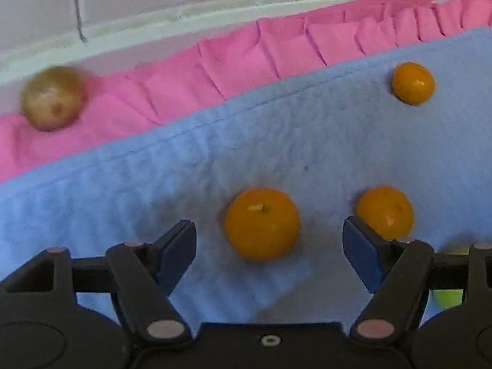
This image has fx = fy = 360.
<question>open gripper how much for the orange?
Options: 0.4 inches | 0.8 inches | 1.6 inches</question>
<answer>1.6 inches</answer>
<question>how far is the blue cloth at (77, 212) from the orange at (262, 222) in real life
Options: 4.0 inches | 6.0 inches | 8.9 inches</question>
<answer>4.0 inches</answer>
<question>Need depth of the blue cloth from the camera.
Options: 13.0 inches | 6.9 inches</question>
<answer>6.9 inches</answer>
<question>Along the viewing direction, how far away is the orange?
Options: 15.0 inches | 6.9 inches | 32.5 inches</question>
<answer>6.9 inches</answer>
